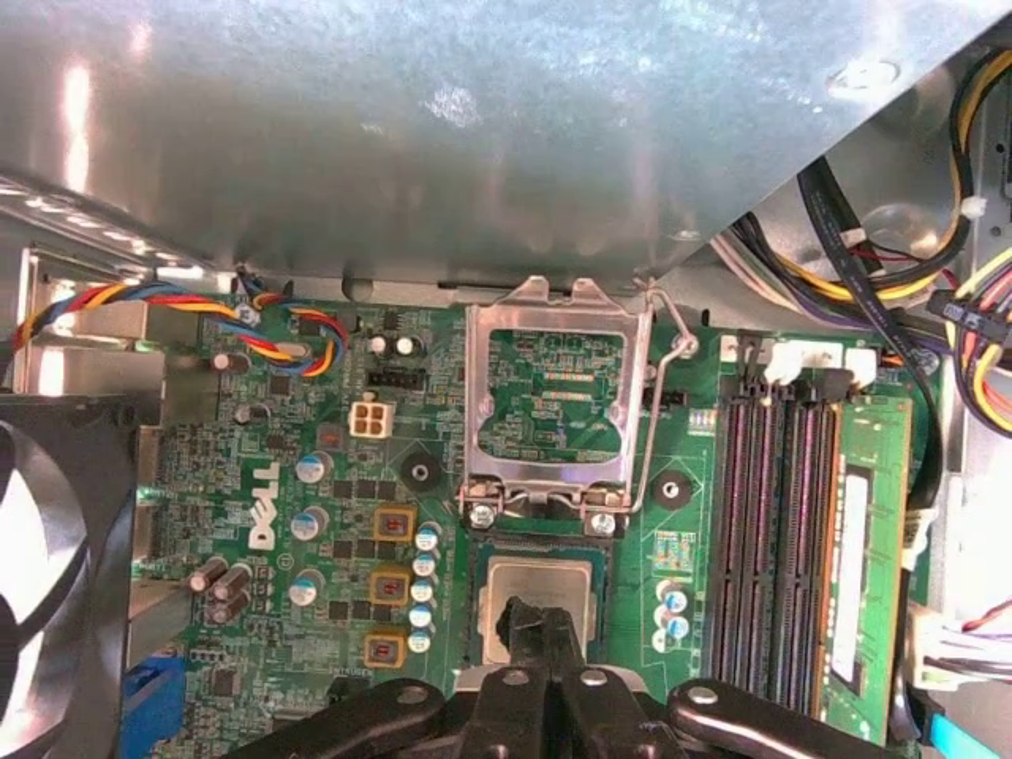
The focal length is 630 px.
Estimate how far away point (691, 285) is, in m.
0.201
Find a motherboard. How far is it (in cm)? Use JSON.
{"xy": [307, 505], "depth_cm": 19.0}
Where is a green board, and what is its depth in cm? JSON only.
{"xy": [261, 668], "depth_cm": 18.9}
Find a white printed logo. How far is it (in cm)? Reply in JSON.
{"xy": [261, 536], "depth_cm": 18.9}
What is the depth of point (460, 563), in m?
0.189
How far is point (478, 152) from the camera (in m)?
0.088
